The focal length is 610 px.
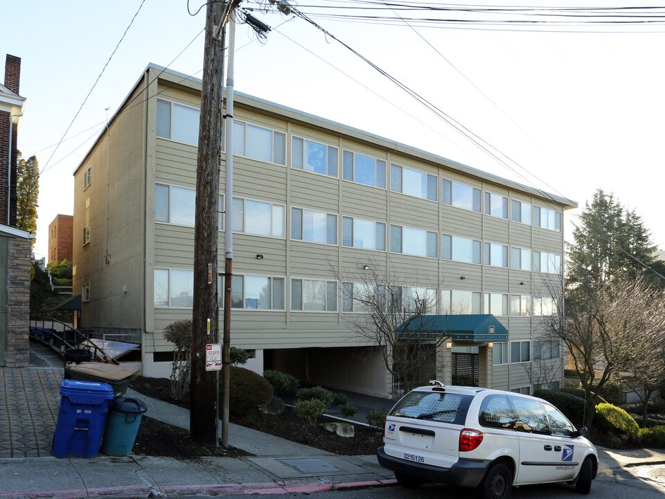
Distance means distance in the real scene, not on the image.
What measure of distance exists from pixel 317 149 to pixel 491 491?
16.8m

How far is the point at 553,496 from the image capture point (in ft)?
30.2

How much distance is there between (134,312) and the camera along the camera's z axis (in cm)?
1861

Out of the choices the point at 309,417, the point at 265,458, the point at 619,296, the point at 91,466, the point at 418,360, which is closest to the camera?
the point at 91,466

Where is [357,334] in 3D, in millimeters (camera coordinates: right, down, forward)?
(979, 3273, 23343)

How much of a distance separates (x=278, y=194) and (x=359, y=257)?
4.40 meters

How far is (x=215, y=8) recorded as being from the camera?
1035 centimetres

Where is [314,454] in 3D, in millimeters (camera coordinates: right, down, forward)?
(-313, 3657, 10791)

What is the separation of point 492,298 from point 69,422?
25.2 metres

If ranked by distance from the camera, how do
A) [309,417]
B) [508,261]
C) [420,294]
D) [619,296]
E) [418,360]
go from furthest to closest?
[508,261] → [420,294] → [619,296] → [418,360] → [309,417]

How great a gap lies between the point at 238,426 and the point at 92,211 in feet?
51.3

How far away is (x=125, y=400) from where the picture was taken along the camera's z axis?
28.5ft

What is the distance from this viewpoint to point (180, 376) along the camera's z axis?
558 inches

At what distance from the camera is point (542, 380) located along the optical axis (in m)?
31.2

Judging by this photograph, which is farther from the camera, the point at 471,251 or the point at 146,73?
the point at 471,251

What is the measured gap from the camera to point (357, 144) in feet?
79.0

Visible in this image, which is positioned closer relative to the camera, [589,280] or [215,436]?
[215,436]

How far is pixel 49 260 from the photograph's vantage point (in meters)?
50.4

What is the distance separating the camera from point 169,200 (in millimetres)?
18698

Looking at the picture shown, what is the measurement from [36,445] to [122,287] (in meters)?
11.5

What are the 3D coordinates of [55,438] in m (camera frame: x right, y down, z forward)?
(-3.76, 2.56, 8.29)

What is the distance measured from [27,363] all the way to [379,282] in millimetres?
11870

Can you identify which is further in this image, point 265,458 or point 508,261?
point 508,261
